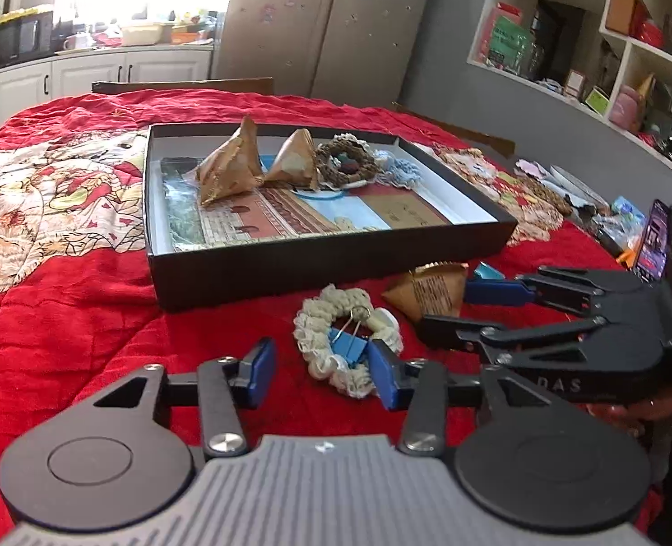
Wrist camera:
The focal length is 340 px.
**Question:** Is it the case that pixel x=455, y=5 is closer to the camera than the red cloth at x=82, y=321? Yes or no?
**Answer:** No.

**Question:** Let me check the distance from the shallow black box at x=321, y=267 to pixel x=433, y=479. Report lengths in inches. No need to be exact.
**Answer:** 6 inches.

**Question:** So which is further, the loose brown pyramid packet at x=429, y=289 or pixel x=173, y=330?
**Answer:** The loose brown pyramid packet at x=429, y=289.

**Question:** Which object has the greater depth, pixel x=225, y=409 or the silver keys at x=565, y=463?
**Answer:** Not in view.

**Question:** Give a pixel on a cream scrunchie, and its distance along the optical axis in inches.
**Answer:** x=313, y=339, 7 inches

